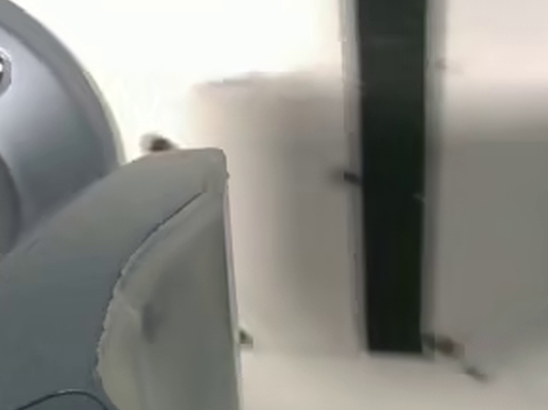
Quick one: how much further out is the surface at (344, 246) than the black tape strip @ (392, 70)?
Approx. 3.1 cm.
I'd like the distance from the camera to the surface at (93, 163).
Approx. 19.6 cm.
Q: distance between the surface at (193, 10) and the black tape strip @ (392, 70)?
Approx. 5.0 cm.
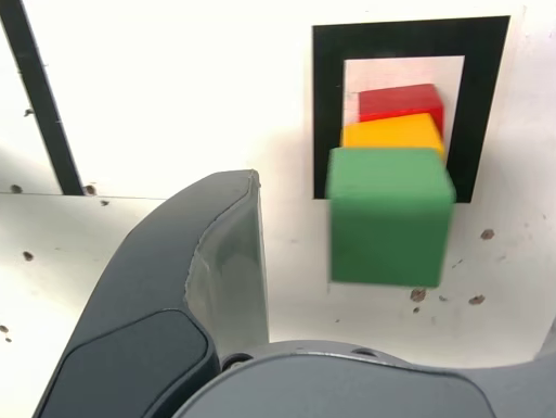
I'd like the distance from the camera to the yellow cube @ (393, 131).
Approx. 19.4 cm.
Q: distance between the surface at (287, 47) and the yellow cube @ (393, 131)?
Approx. 8.4 cm.
